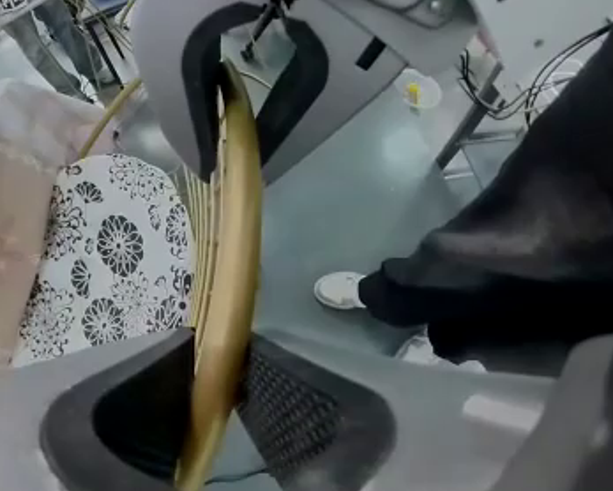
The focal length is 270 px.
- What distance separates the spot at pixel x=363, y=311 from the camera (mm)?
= 851
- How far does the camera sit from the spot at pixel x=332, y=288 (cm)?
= 80.3
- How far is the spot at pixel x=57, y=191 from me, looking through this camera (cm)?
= 33.0
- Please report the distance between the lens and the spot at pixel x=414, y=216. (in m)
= 0.963
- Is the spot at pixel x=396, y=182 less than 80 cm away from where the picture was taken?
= no
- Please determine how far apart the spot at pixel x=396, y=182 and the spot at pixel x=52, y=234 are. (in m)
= 1.046
